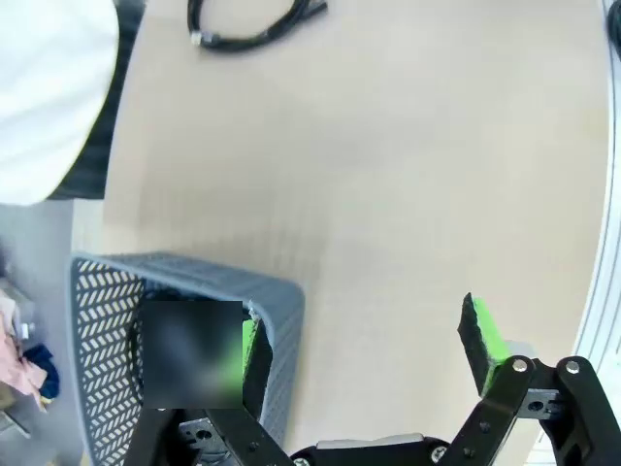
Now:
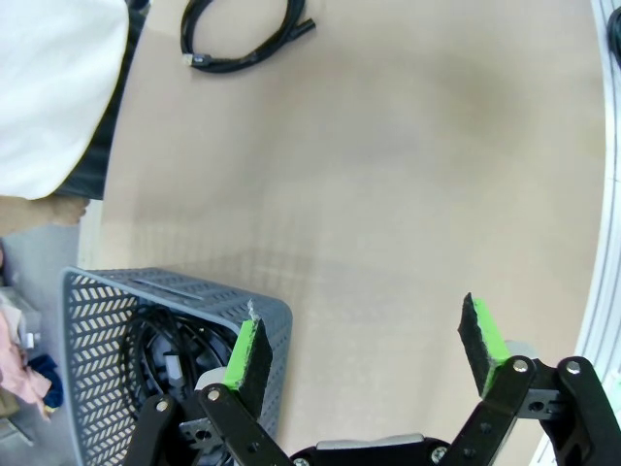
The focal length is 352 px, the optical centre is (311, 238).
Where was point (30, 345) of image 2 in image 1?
[25, 335]
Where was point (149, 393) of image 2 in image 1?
[157, 380]
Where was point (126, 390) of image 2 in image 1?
[134, 378]
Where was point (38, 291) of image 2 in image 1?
[32, 281]
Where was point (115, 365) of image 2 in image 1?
[123, 353]
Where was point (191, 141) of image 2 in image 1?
[199, 122]
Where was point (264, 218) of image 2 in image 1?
[276, 199]
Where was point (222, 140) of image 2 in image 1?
[232, 120]
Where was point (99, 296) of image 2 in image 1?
[106, 282]
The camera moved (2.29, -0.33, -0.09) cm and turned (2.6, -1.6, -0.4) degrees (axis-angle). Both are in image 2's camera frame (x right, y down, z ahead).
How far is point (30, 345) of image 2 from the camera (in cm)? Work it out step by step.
Match in image 1: (25, 335)
Lens distortion: too large to triangulate
Depth by eye ≈ 166.6 cm
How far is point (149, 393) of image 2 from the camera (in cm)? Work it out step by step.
Match in image 1: (157, 380)
Lens distortion: too large to triangulate
Depth by eye ≈ 37.9 cm
